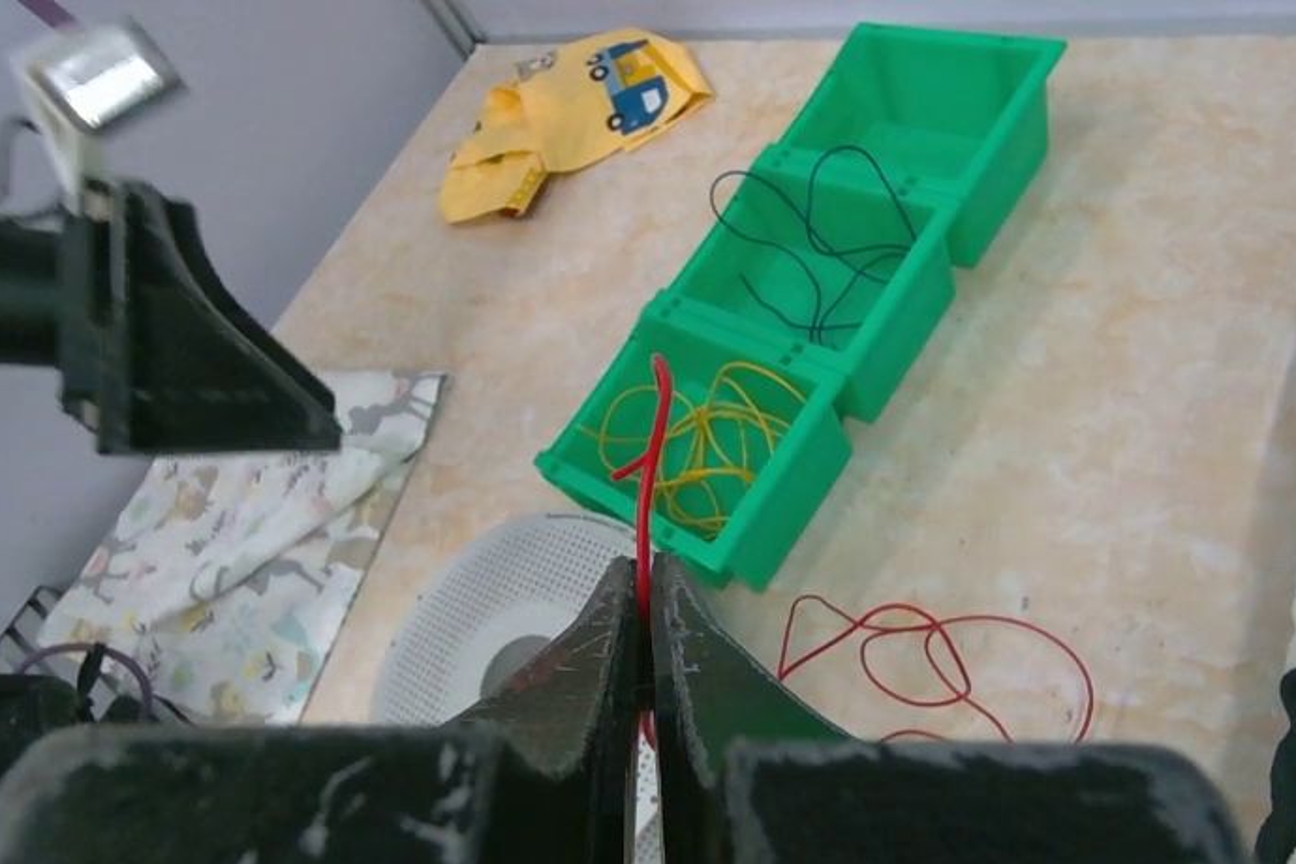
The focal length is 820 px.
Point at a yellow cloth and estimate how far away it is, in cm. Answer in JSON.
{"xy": [618, 85], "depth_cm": 72.3}
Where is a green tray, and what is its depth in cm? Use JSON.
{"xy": [926, 98], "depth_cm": 54.6}
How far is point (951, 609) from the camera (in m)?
0.417
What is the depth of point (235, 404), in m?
0.326
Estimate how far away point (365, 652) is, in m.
0.560
